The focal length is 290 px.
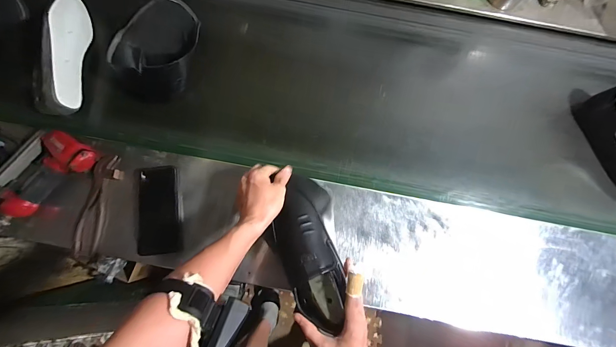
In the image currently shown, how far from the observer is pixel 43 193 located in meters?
0.559

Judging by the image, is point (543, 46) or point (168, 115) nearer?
point (168, 115)

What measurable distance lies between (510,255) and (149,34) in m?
0.901

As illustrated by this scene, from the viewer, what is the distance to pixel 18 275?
3.014ft

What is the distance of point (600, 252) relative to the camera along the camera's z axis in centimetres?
59.7

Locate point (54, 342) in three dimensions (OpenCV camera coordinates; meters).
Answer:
(-0.560, 0.374, 0.644)

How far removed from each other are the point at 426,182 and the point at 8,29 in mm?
1043

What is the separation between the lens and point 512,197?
2.144 feet

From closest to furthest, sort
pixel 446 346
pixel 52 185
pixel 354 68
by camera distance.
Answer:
pixel 52 185 < pixel 354 68 < pixel 446 346

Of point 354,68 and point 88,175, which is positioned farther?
point 354,68

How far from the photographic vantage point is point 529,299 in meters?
0.577

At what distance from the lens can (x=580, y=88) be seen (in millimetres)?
717

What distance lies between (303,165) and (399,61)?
0.381m

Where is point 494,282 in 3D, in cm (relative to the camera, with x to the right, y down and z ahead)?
(37.2, 21.7, 58.5)

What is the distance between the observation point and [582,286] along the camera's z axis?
587 mm

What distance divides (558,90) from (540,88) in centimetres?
4.0

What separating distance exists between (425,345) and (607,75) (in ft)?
3.640

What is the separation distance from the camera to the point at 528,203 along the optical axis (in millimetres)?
653

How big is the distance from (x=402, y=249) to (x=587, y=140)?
1.755 feet

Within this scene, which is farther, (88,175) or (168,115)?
(168,115)

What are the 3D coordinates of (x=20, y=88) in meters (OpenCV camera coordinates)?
(-0.752, -0.222, 0.754)

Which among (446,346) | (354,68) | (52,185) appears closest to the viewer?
(52,185)

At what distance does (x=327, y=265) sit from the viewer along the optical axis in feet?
1.543
